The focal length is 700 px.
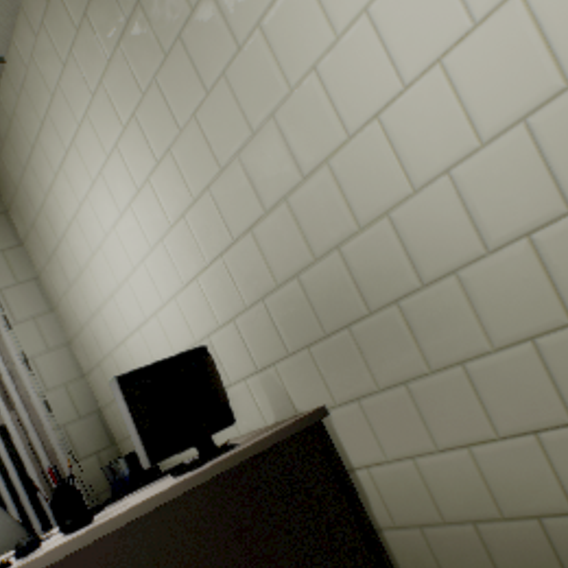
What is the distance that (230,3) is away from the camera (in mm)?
2455

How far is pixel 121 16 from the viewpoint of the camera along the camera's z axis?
2956mm

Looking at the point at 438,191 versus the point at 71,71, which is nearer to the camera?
the point at 438,191

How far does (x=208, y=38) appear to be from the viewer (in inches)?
102

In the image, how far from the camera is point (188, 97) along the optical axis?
9.09 ft

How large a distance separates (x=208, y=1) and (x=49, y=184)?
1.88 metres

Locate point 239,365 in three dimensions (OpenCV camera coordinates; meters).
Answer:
(-0.21, 0.37, 3.05)

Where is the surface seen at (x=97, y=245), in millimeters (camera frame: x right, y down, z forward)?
(-1036, -194, 3769)

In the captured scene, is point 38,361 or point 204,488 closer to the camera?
point 204,488

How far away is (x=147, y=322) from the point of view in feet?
11.8

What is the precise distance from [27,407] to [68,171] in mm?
1521

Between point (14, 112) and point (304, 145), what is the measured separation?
2414 mm

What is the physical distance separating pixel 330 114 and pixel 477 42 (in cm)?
52

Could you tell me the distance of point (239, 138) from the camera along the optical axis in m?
2.62

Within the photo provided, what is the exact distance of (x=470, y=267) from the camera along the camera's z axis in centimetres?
203

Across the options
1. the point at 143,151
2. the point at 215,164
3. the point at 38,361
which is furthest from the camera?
the point at 38,361

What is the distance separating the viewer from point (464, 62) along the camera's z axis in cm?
189

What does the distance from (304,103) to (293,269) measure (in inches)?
22.9

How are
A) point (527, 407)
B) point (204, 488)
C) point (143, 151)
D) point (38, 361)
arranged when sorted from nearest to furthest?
point (527, 407) < point (204, 488) < point (143, 151) < point (38, 361)

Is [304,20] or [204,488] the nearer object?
[304,20]

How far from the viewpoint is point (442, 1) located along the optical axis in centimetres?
189

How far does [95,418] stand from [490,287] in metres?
3.15

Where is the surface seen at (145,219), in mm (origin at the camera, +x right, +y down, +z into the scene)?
(-670, -288, 3294)
